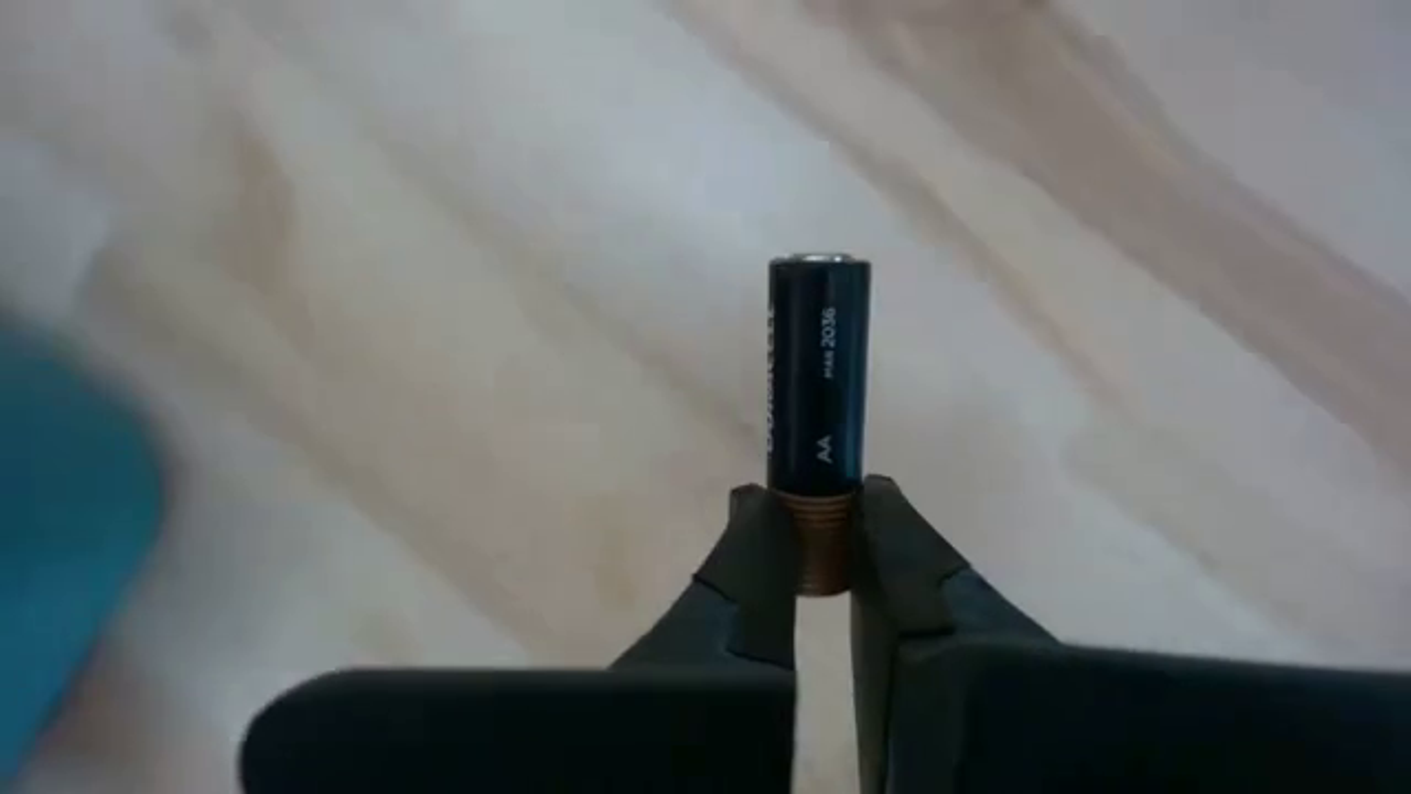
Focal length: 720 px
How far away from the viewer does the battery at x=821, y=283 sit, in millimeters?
approximately 93 mm

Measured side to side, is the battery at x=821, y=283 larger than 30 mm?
no

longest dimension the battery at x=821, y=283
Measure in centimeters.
approximately 4.2 cm

